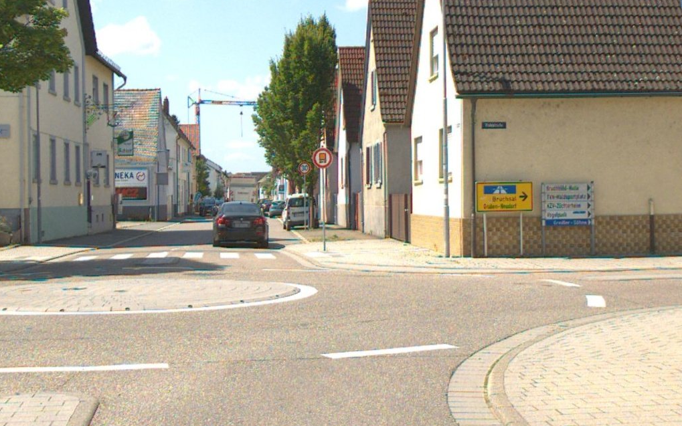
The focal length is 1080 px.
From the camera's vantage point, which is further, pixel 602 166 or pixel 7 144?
pixel 7 144

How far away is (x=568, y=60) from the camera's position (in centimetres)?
2691

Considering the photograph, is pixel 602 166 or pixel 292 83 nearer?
pixel 602 166

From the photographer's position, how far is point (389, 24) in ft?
140

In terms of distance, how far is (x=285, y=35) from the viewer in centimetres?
5408

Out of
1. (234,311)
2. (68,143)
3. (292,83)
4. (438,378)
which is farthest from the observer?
(292,83)

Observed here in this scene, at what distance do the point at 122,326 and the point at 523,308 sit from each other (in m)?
5.23

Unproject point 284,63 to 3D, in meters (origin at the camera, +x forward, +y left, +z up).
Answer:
(52.89, 2.76, 6.98)

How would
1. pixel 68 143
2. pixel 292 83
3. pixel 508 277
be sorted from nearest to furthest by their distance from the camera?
pixel 508 277 < pixel 68 143 < pixel 292 83

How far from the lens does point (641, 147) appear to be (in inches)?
1048

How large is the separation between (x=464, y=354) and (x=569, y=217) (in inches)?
644

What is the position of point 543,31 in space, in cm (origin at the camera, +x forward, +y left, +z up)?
(2749, -517, 440)

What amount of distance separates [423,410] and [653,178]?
66.5 feet

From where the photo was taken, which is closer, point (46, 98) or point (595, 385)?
point (595, 385)

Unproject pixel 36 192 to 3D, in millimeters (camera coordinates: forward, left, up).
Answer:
(39459, 11154, 698)

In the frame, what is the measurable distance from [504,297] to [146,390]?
8237 millimetres

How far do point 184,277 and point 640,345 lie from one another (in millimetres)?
11327

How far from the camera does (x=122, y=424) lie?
7414 mm

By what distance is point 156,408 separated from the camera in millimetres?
7767

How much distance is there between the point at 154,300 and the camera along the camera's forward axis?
14.7 metres

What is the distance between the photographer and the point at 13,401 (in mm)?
7893

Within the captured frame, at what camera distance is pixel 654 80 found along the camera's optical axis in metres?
26.6

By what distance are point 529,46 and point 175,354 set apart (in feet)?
61.2
